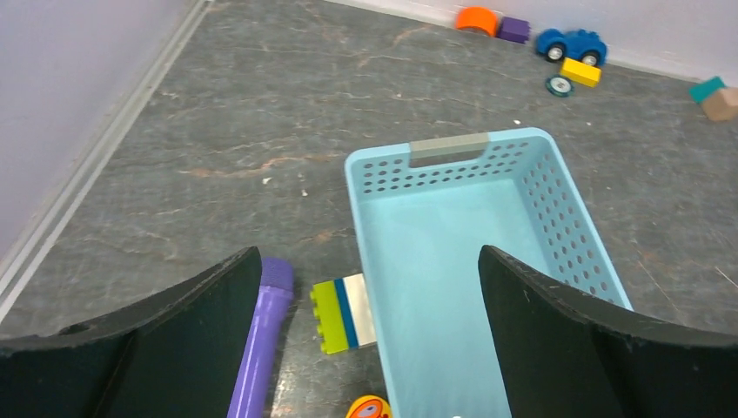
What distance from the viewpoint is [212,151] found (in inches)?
17.38

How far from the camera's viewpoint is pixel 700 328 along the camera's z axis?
38.4 centimetres

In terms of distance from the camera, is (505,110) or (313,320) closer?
(313,320)

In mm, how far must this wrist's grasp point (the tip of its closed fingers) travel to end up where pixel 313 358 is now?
242

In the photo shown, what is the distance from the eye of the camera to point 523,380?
107mm

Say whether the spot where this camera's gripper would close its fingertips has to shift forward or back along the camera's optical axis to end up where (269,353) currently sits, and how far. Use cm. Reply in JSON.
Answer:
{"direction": "forward", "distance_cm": 17.4}

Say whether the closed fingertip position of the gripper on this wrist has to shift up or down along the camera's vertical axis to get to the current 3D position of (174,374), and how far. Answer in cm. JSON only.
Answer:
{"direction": "down", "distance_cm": 1.9}

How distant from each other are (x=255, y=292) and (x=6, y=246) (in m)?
0.420

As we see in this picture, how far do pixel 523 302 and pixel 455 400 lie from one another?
27.9 cm

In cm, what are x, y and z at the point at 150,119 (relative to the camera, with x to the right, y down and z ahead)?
(-27.3, -11.0, 45.6)

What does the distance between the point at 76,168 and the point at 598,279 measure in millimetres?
564

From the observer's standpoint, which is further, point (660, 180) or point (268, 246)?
point (660, 180)

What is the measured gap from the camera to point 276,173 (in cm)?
43.3

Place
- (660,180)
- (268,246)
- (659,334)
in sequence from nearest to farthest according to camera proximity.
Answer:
1. (659,334)
2. (268,246)
3. (660,180)

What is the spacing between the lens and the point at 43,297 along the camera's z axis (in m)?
0.361

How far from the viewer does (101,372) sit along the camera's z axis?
62mm

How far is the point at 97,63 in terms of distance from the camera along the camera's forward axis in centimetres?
46.9

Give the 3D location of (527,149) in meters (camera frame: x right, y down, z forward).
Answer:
(0.157, -0.062, 0.387)

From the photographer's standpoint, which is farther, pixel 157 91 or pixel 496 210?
pixel 157 91

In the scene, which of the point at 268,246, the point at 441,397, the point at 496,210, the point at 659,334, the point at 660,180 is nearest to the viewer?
the point at 659,334

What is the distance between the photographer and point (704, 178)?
46.5cm

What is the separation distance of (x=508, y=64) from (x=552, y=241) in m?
0.275

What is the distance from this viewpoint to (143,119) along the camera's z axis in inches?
17.92

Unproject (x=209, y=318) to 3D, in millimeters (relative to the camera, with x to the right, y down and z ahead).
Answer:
(-45, 29, 102)

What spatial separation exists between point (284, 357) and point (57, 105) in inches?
15.50

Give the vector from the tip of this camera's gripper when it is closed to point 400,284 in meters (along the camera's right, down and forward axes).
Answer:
(0.028, 0.057, 0.236)

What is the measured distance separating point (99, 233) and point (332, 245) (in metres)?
0.244
